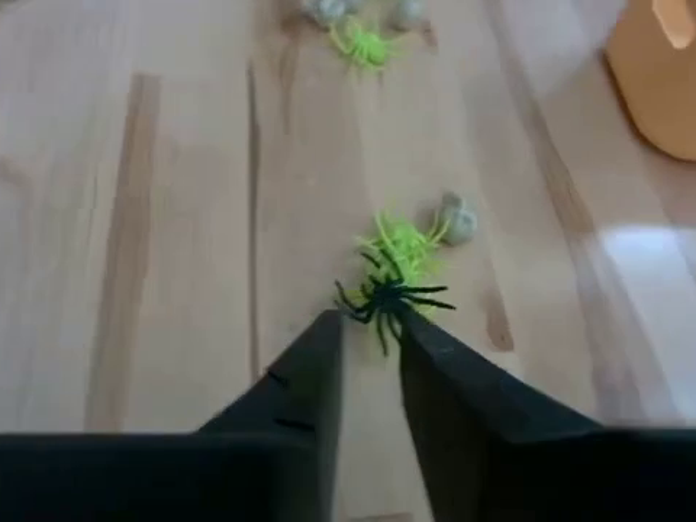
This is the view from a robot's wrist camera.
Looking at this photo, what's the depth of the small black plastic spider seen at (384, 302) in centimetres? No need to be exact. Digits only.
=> 15
